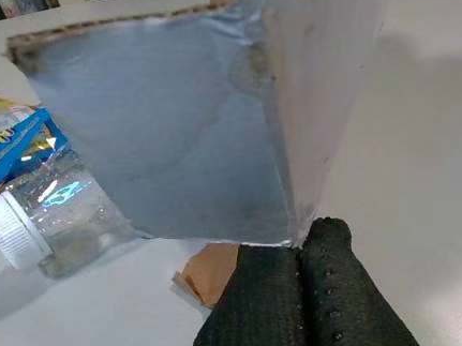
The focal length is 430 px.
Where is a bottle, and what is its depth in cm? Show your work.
Location: (53, 220)
Edge pixels: (23, 176), (83, 265)
Size in pixels = sqrt((83 - 23)^2 + (265 - 176)^2) = 107 px
Actual size: about 4.5 cm
Depth = focal length * actual size / size in pixels = 430 * 4.5 / 107 = 18.1 cm
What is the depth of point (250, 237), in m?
0.075
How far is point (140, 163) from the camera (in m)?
0.066
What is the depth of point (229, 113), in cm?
5.9
